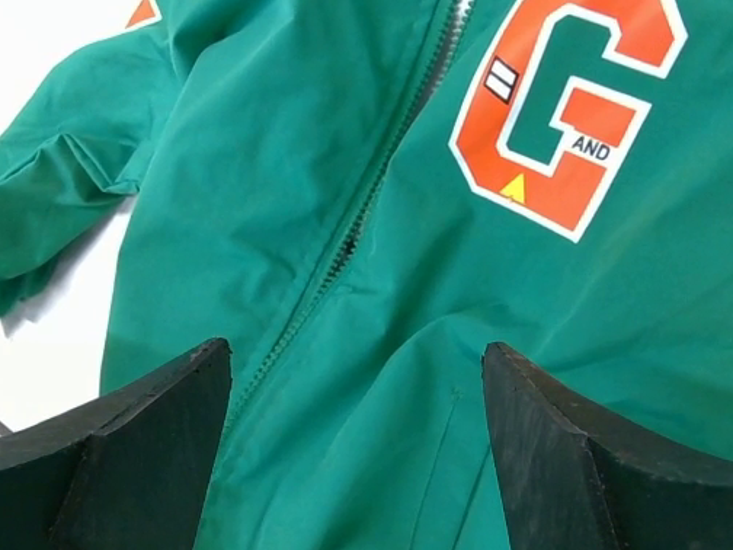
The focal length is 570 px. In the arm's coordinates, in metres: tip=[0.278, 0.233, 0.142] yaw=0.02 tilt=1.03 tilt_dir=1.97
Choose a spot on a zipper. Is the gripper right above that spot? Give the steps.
Zipper: at (458, 12)
Spot straight below the gripper: (491, 338)
Gap right in the picture: about -0.015 m
Gap up in the picture: about 0.143 m
Picture right, in the arm's axes = (cos(yaw), sin(yaw)) = (cos(0.02), sin(0.02)) = (1.000, 0.020)
Picture up, in the arm's axes = (-sin(yaw), cos(yaw)) = (-0.020, 1.000)
Move = gap right * picture right + gap up * picture up = -0.015 * (1.000, 0.020) + 0.143 * (-0.020, 1.000) = (-0.018, 0.143) m
New position = tip + move = (0.278, 0.233) + (-0.018, 0.143) = (0.260, 0.376) m
Length of the move = sqrt((-0.018)^2 + 0.143^2) = 0.144 m
Lined up (within 0.02 m)? 0.144 >= 0.02, so no
